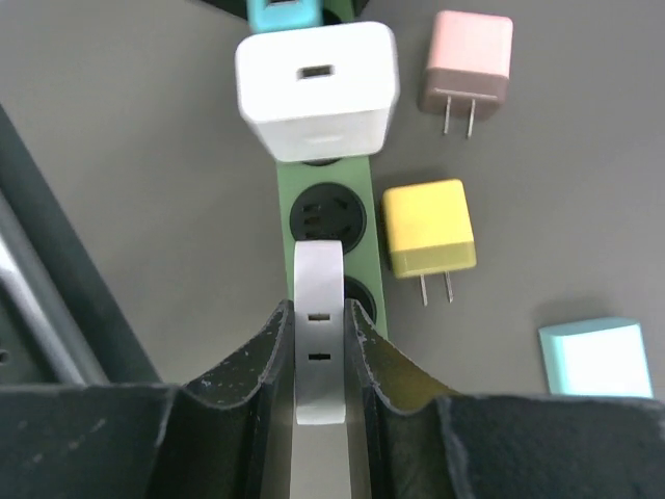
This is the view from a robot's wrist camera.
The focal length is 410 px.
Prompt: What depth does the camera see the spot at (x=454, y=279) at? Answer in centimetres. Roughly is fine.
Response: 22 centimetres.

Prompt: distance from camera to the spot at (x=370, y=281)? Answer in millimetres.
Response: 189 millimetres.

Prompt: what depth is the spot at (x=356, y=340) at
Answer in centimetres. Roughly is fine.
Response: 10 centimetres.

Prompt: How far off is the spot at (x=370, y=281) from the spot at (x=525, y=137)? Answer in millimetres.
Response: 123 millimetres.

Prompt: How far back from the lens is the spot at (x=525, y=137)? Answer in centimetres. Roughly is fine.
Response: 22 centimetres.

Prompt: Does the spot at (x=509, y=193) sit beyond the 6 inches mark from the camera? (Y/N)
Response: Y.

